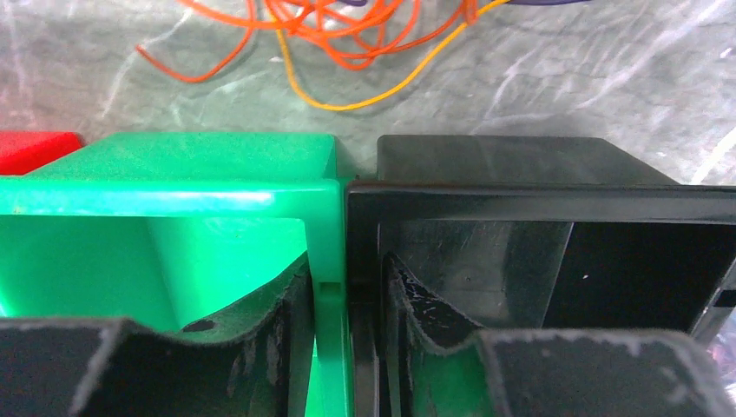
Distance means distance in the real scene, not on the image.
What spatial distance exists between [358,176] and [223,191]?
9.2cm

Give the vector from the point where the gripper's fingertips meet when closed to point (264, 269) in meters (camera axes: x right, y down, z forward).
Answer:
(-0.051, 0.015, 0.058)

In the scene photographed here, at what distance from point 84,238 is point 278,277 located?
0.099 m

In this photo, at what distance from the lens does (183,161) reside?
5.34 inches

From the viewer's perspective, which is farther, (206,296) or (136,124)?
(206,296)

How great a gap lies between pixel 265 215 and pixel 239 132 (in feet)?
0.281

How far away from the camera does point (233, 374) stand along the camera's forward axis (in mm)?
53

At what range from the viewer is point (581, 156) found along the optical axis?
13.9 centimetres

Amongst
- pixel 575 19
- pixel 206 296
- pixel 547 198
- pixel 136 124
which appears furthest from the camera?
pixel 206 296

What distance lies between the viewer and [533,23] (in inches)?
5.85

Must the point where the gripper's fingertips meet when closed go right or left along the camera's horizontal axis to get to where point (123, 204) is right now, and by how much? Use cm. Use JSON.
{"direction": "left", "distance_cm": 5.9}

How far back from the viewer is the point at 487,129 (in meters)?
0.170

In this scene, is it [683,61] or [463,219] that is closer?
[463,219]

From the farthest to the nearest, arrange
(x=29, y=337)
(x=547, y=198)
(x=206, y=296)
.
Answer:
1. (x=206, y=296)
2. (x=547, y=198)
3. (x=29, y=337)

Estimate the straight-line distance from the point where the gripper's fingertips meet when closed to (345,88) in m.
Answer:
0.072

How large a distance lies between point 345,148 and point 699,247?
0.441 ft

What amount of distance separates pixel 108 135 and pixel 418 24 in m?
0.150

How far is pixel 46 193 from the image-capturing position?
0.098 meters

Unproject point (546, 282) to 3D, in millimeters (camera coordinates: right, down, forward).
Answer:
(96, 39, 201)

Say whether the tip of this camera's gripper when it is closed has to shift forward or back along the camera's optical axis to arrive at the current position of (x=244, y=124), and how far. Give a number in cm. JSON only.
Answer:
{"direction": "forward", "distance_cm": 2.3}

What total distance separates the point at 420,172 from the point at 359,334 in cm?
5.7

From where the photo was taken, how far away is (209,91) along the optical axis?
165 mm

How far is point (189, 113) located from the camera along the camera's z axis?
17.0cm

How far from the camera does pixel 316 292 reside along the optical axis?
11.3cm

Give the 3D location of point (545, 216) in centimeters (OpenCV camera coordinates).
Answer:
(4.8, 0.2, 10.0)

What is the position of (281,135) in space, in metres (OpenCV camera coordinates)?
(-0.038, -0.034, 0.168)

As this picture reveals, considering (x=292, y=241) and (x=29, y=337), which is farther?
(x=292, y=241)
